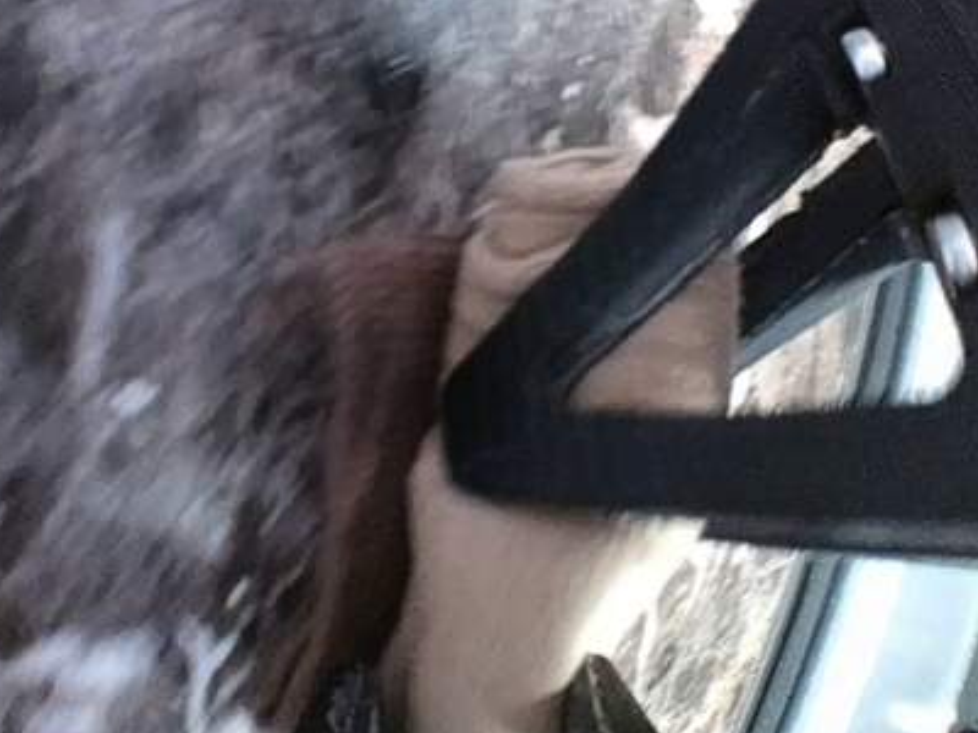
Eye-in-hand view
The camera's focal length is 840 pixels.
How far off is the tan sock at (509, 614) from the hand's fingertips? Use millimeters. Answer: The fingertips are 13 millimeters from the tan sock at (509, 614).
